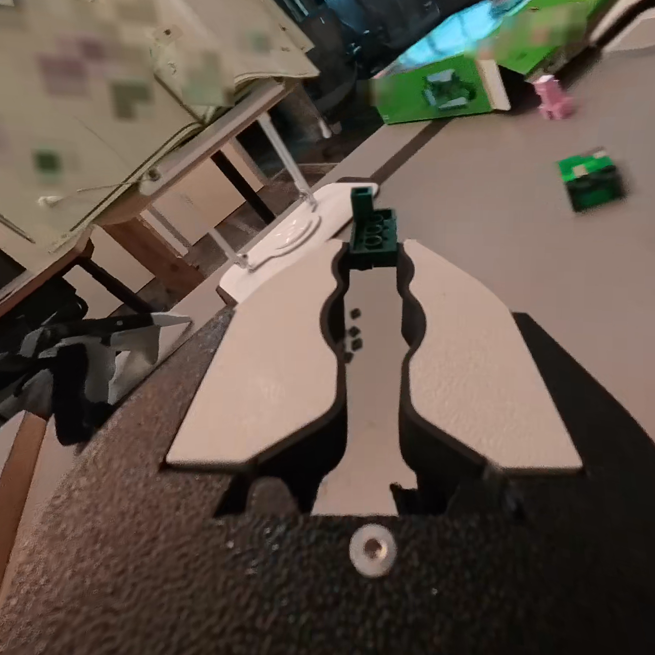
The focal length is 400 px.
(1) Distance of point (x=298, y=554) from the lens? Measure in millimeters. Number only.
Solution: 54
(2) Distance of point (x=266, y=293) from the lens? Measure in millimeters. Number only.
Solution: 102
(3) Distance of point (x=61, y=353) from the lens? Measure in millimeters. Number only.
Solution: 451
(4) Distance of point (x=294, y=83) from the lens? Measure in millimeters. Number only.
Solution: 465
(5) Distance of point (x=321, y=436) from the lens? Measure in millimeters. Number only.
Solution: 73
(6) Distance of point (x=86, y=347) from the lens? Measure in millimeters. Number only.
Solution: 476
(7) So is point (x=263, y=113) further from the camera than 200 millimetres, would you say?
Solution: Yes
